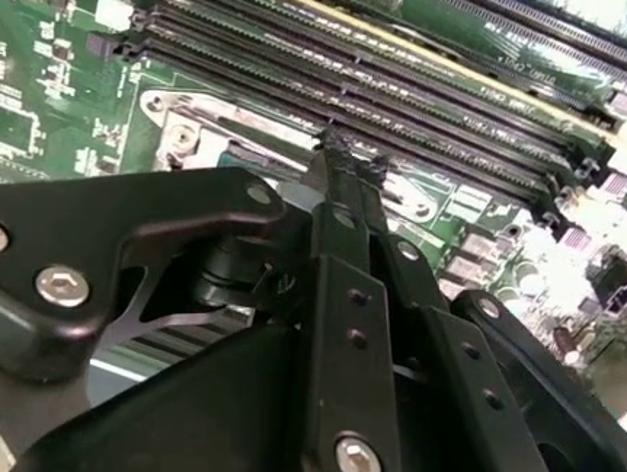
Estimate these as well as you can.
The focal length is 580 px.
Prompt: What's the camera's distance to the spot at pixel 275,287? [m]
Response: ~0.110 metres.

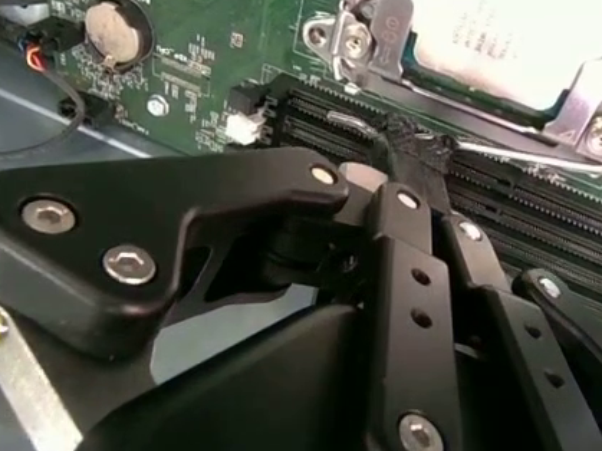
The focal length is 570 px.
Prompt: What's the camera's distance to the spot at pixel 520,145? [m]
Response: ~0.152 metres.

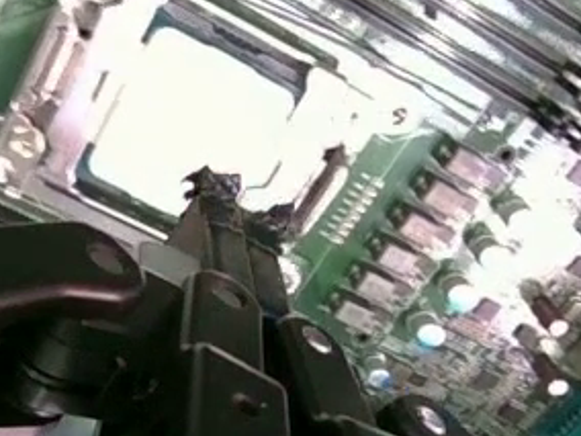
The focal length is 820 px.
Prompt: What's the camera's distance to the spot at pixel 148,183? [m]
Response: ~0.209 metres.

